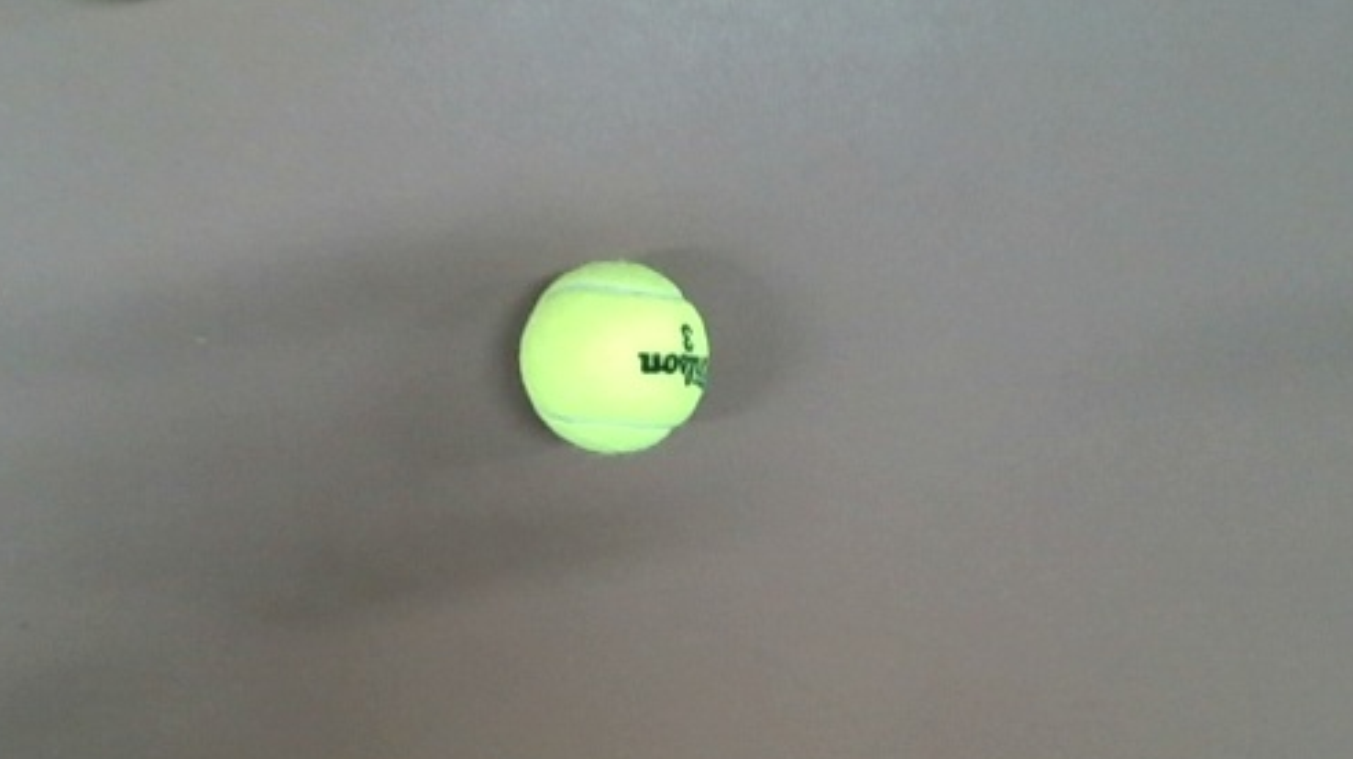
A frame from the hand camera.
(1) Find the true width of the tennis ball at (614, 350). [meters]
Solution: Something like 0.066 meters.
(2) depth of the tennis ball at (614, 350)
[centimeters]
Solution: It's roughly 36.1 centimeters from the lens.
